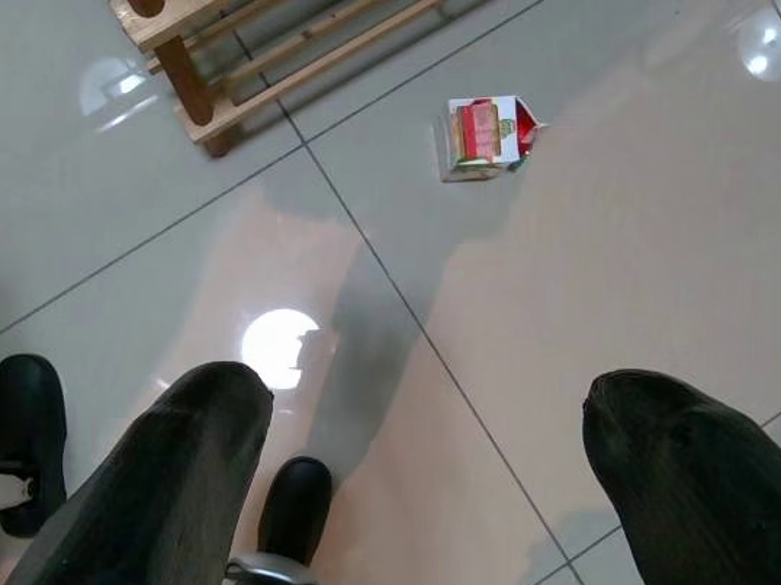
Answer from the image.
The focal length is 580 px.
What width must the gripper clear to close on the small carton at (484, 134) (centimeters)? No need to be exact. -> Close to 11 cm.
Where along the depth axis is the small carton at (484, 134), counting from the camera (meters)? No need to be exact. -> It's about 0.61 m away.
